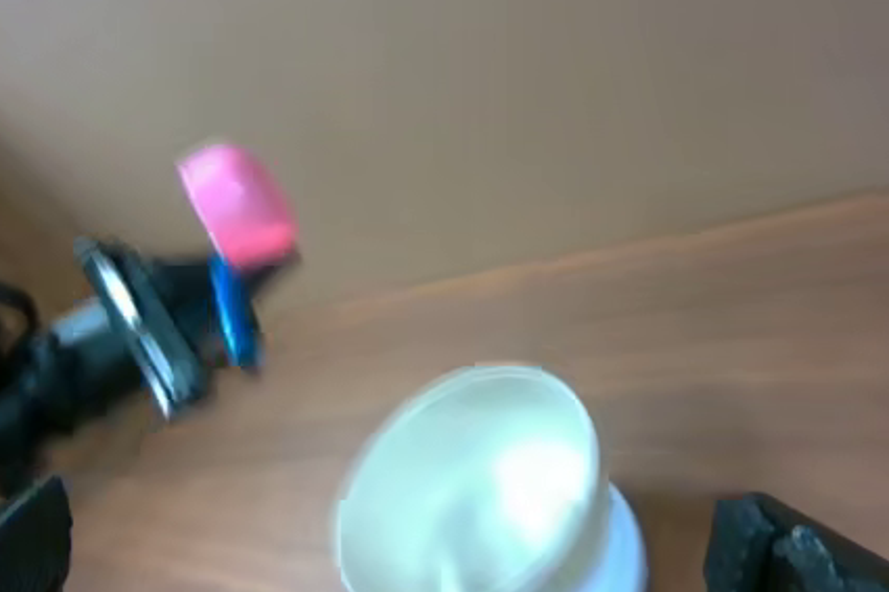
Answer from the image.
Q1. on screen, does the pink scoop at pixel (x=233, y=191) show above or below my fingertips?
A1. above

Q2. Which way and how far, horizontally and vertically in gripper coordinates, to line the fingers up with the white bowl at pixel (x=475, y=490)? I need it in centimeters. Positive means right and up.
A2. 4.8, -25.1

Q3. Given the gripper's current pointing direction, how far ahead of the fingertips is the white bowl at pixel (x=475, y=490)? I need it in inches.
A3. 11.1

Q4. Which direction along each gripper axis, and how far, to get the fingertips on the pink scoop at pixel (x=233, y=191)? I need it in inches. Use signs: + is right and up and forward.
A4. -3.5, -1.4, 10.4

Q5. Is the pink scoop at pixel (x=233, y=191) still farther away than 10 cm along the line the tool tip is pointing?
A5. yes

